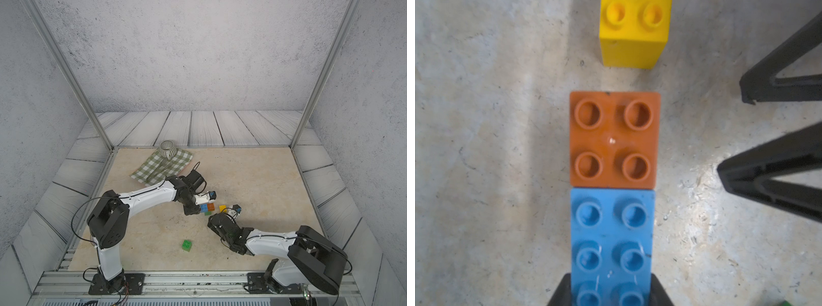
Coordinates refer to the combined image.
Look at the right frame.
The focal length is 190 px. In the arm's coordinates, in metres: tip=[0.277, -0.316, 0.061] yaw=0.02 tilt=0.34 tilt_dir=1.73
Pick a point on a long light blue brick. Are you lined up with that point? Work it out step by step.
Long light blue brick: pixel (611, 243)
Going straight down, the gripper lands at: (602, 276)
Offset right in the picture ≈ 0.005 m
Offset up in the picture ≈ 0.029 m
Picture right, in the arm's axes = (cos(yaw), sin(yaw)) = (cos(0.02), sin(0.02)) = (1.000, 0.020)
Picture up, in the arm's axes = (-sin(yaw), cos(yaw)) = (-0.020, 1.000)
Move = offset right × picture right + offset up × picture up = 0.005 × (1.000, 0.020) + 0.029 × (-0.020, 1.000) = (0.004, 0.029) m
Goal = tip + move = (0.277, -0.316) + (0.004, 0.029) = (0.281, -0.287) m
Distance to move = √(0.004² + 0.029²) = 0.029 m
Lined up (within 0.02 m)? 0.029 ≥ 0.02, so no
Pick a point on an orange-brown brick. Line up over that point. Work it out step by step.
Orange-brown brick: pixel (615, 139)
Going straight down, the gripper lands at: (602, 276)
Offset right in the picture ≈ 0.005 m
Offset up in the picture ≈ 0.062 m
Picture right, in the arm's axes = (cos(yaw), sin(yaw)) = (cos(0.02), sin(0.02)) = (1.000, 0.020)
Picture up, in the arm's axes = (-sin(yaw), cos(yaw)) = (-0.020, 1.000)
Move = offset right × picture right + offset up × picture up = 0.005 × (1.000, 0.020) + 0.062 × (-0.020, 1.000) = (0.004, 0.062) m
Goal = tip + move = (0.277, -0.316) + (0.004, 0.062) = (0.281, -0.254) m
Distance to move = √(0.004² + 0.062²) = 0.062 m
Lined up before the move (within 0.02 m)? 0.062 ≥ 0.02, so no
